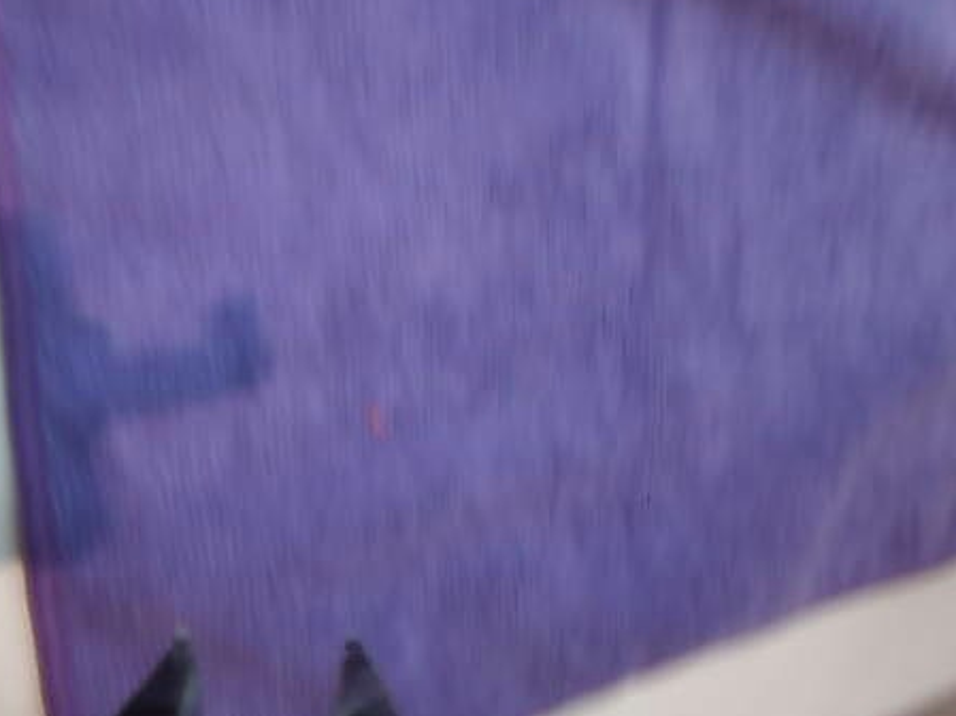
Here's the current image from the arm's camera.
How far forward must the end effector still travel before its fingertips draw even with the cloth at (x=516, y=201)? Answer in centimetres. To be level with the cloth at (x=516, y=201), the gripper must still advance 13.0 centimetres.
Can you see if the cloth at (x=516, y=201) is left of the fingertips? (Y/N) N
